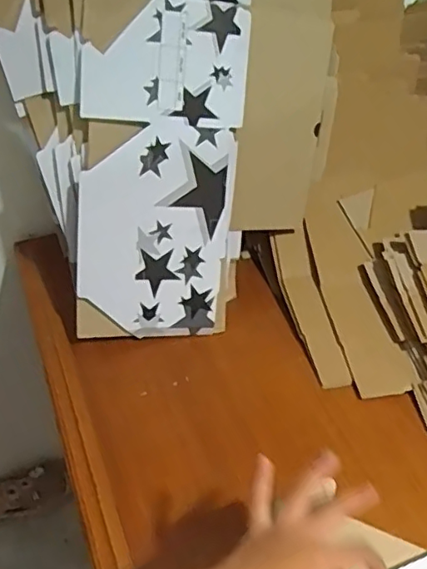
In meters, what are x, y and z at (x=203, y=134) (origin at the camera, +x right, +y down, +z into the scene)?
(-0.013, -0.186, 0.720)

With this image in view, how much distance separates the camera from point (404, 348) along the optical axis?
773mm

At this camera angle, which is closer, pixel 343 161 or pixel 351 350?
pixel 351 350

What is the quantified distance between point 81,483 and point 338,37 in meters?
0.659

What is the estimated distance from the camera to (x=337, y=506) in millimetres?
457

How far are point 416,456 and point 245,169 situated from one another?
1.350 feet

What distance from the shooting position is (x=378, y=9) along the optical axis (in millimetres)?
821

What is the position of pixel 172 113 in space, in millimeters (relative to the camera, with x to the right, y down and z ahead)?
(-50, -206, 699)

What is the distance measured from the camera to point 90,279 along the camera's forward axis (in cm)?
72.8

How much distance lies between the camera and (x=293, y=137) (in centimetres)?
77.9

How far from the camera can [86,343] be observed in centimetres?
76.3

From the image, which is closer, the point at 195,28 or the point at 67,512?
the point at 195,28

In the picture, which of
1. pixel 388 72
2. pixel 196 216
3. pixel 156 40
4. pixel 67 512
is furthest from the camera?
pixel 67 512

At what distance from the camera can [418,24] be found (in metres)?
0.931

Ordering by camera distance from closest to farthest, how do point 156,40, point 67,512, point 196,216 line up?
1. point 156,40
2. point 196,216
3. point 67,512

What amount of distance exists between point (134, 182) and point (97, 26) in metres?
0.179

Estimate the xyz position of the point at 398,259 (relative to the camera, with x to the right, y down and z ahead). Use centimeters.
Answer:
(25.3, -3.4, 80.7)

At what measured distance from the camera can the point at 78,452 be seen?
0.672 meters

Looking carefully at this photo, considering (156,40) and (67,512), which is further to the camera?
(67,512)

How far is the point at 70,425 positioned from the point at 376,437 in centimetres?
37.2

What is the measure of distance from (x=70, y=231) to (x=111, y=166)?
109mm

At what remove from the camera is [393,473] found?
2.250 ft

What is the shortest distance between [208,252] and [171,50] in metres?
0.249
